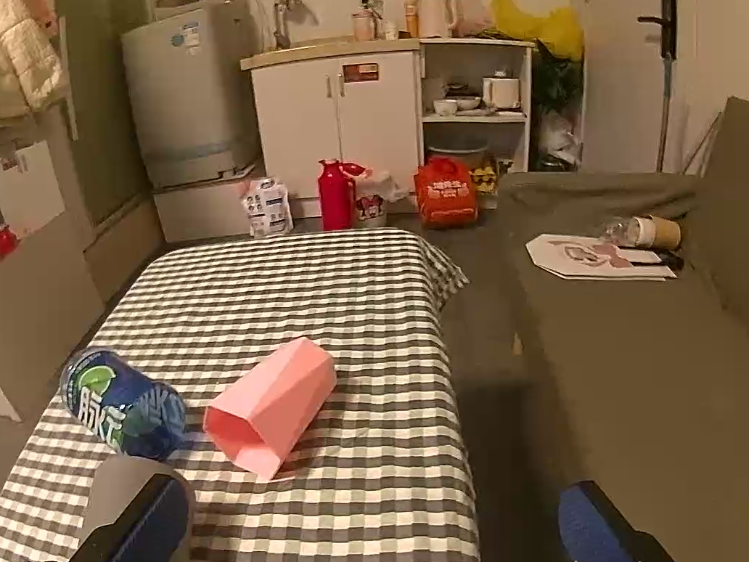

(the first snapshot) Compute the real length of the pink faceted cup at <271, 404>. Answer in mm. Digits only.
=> 108
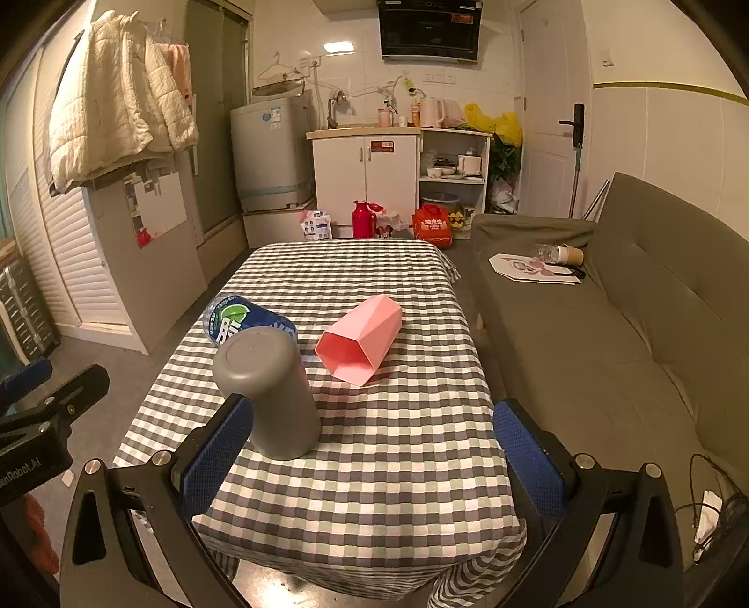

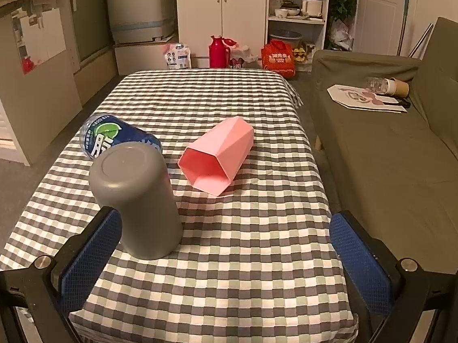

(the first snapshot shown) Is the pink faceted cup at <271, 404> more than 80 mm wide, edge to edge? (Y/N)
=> N
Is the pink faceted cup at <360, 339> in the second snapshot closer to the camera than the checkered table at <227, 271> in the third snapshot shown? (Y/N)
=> N
